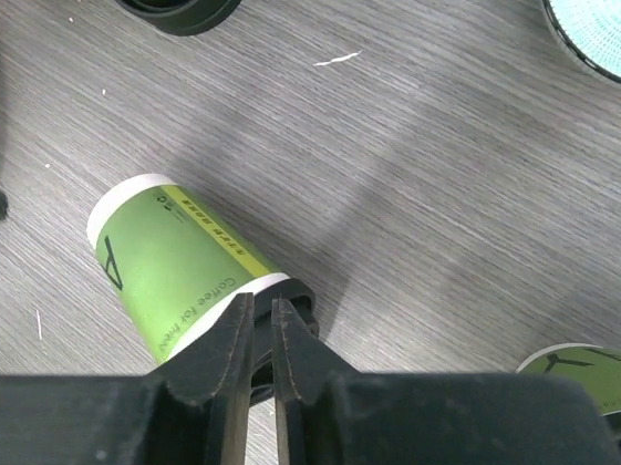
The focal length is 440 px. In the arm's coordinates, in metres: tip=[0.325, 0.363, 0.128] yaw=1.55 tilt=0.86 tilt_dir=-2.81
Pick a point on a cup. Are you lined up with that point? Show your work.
Cup: pixel (176, 265)
Spot straight below the gripper: (332, 273)
Offset right in the picture ≈ -0.055 m
Offset up in the picture ≈ 0.009 m
Picture right, in the arm's axes = (cos(yaw), sin(yaw)) = (cos(1.55), sin(1.55)) = (0.021, 1.000)
Picture up, in the arm's axes = (-sin(yaw), cos(yaw)) = (-1.000, 0.021)
Move = offset right * picture right + offset up * picture up = -0.055 * (0.021, 1.000) + 0.009 * (-1.000, 0.021) = (-0.010, -0.055) m
New position = tip + move = (0.325, 0.363) + (-0.010, -0.055) = (0.315, 0.308) m
Length of the move = sqrt((-0.010)^2 + (-0.055)^2) = 0.056 m
Lined up (within 0.02 m)? 0.056 >= 0.02, so no
